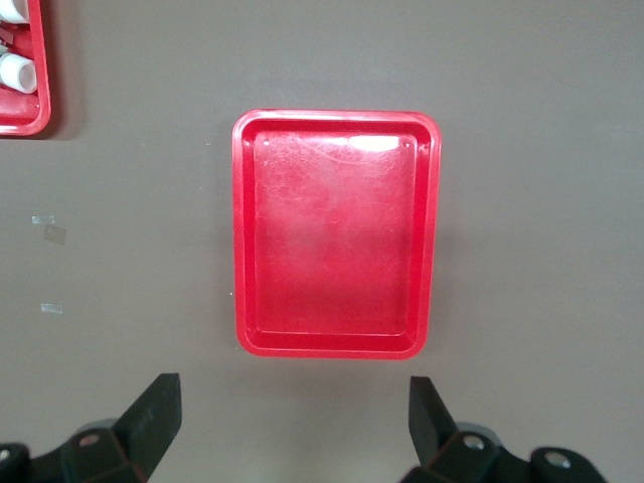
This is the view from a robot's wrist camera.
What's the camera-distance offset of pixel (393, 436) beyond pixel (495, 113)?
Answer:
~3.6 inches
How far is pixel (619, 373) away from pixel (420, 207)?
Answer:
~15.5 inches
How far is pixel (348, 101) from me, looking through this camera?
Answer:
~20.0 inches
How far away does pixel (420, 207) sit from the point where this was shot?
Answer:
~20.6 inches
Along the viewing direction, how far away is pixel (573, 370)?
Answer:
~22.5 inches
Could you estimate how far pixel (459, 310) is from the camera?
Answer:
~21.9 inches
